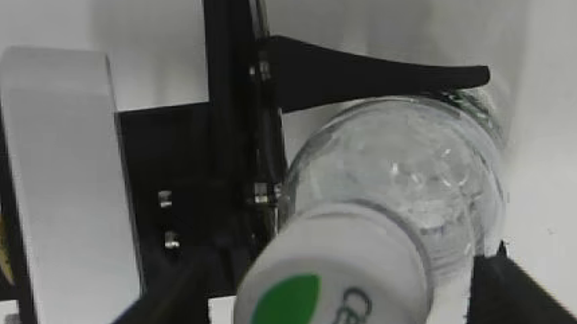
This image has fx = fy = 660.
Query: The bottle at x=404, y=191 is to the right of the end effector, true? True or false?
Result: True
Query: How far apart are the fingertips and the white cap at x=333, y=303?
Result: 1.5 cm
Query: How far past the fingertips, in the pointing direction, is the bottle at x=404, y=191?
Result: 4.2 cm
